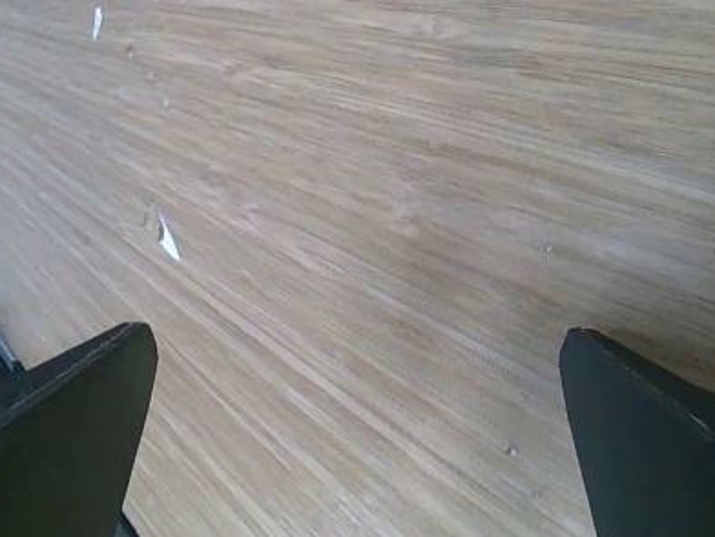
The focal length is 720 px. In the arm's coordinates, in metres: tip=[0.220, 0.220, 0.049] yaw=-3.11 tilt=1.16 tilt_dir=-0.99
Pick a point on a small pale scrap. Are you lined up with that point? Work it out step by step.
Small pale scrap: at (166, 234)
Going straight down, the gripper lands at: (474, 339)
Offset right in the image ≈ -0.167 m
Offset up in the image ≈ 0.032 m
Image right, in the arm's axes = (cos(yaw), sin(yaw)) = (cos(-3.11), sin(-3.11)) = (-1.000, -0.032)
Image up, in the arm's axes = (-sin(yaw), cos(yaw)) = (0.032, -1.000)
Move = offset right × image right + offset up × image up = -0.167 × (-1.000, -0.032) + 0.032 × (0.032, -1.000) = (0.168, -0.027) m
New position = tip + move = (0.220, 0.220) + (0.168, -0.027) = (0.388, 0.193) m
Distance to move = √(0.168² + (-0.027)²) = 0.170 m
Lined up (within 0.02 m)? 0.170 ≥ 0.02, so no
